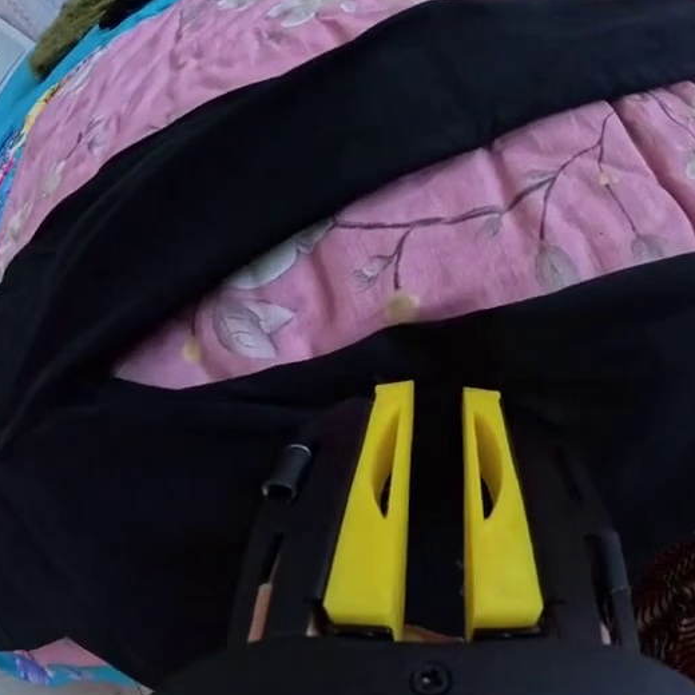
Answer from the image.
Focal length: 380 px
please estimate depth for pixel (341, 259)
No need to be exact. It's about 10 in away.
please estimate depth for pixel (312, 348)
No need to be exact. It's about 10 in away.
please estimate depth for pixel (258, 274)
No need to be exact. It's about 11 in away.
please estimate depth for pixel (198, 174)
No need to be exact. It's about 11 in away.
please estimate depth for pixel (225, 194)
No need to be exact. It's about 11 in away.
